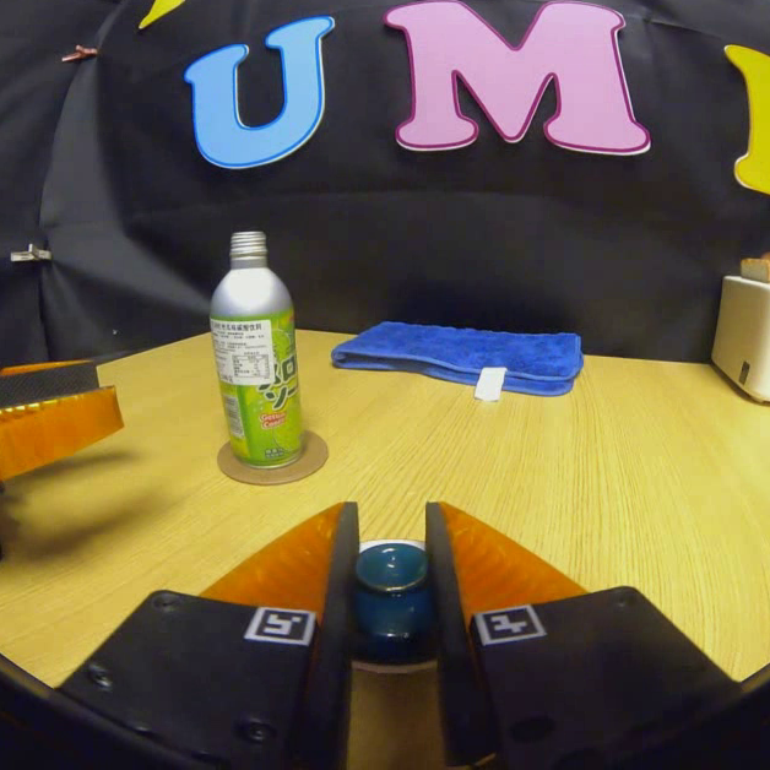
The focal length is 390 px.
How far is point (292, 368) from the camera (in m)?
0.295
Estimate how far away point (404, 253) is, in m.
0.629
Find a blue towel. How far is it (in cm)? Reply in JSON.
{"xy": [439, 351], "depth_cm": 59.5}
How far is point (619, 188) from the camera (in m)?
0.464
